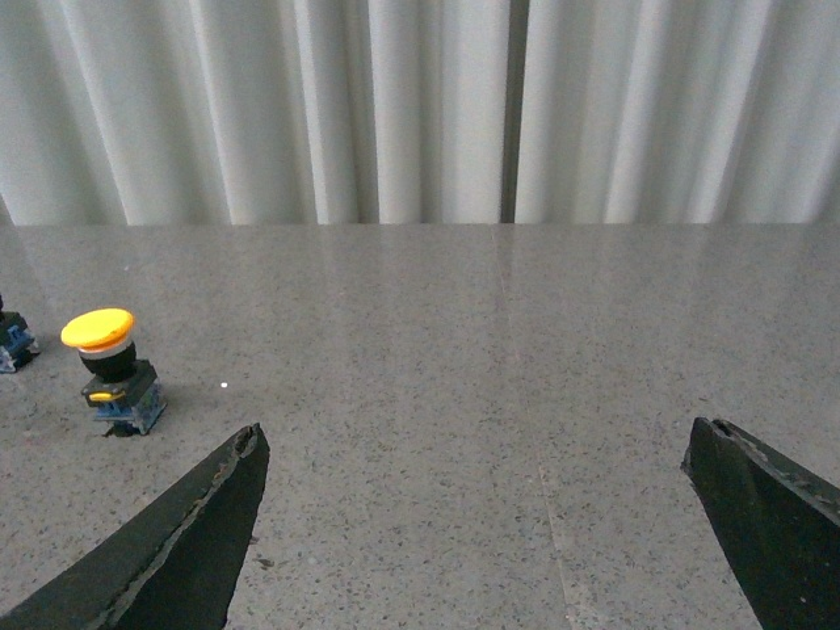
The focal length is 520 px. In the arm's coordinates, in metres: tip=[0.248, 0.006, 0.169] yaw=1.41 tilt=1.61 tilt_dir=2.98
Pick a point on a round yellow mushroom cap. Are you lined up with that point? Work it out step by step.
Round yellow mushroom cap: pixel (112, 374)
Where the gripper would land, going straight down: below the image
Error right in the image ≈ -0.204 m
Error up in the image ≈ 0.190 m
Image right, in the arm's axes = (cos(yaw), sin(yaw)) = (cos(1.41), sin(1.41)) = (0.160, 0.987)
Image up, in the arm's axes = (-sin(yaw), cos(yaw)) = (-0.987, 0.160)
Move = error right × image right + error up × image up = -0.204 × (0.160, 0.987) + 0.190 × (-0.987, 0.160) = (-0.220, -0.171) m
Goal = tip + move = (0.248, 0.006) + (-0.220, -0.171) = (0.028, -0.165) m
Length of the move = √((-0.220)² + (-0.171)²) = 0.279 m
Lined up (within 0.02 m)? 0.279 ≥ 0.02, so no
